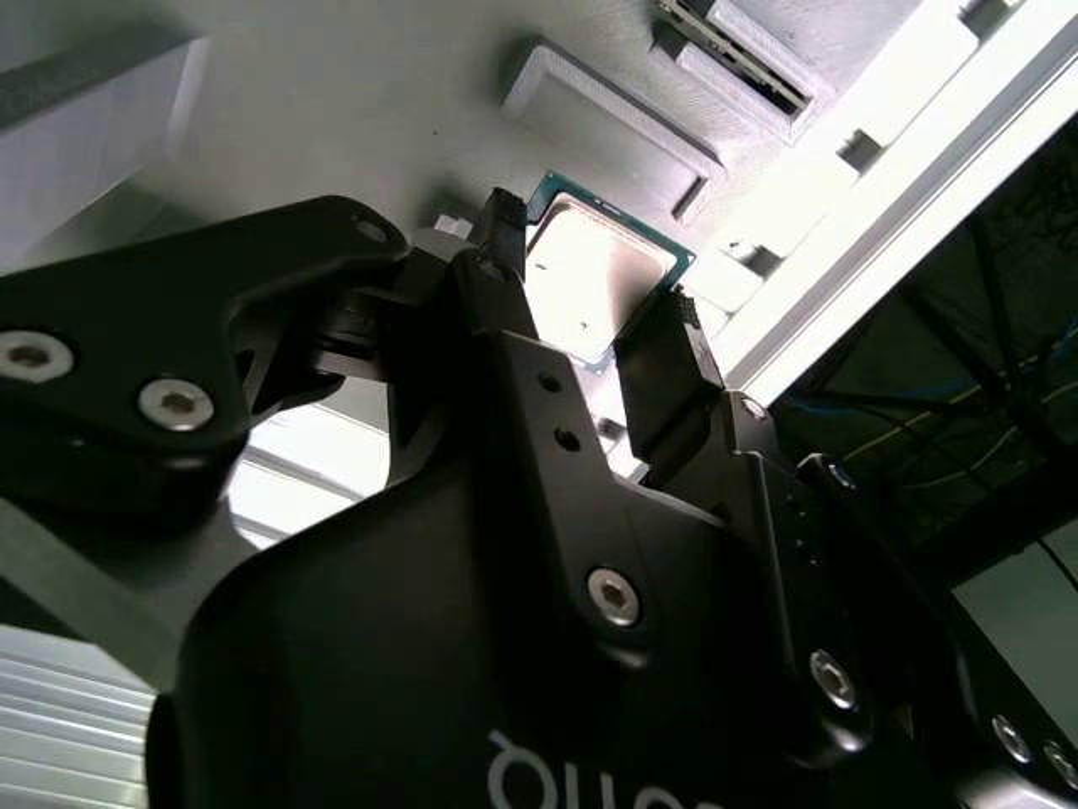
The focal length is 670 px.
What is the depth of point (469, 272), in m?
0.11
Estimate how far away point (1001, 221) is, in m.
1.07
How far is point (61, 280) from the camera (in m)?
0.07
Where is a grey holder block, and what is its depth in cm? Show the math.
Position in the image: (560, 96)
Edge pixels: (520, 74), (713, 193)
Apparent size = √((713 − 520)² + (193 − 74)²) = 227 px
Real size ≈ 5.7 cm
Distance = focal length × real size ÷ apparent size = 670 × 5.7 ÷ 227 = 16.8 cm
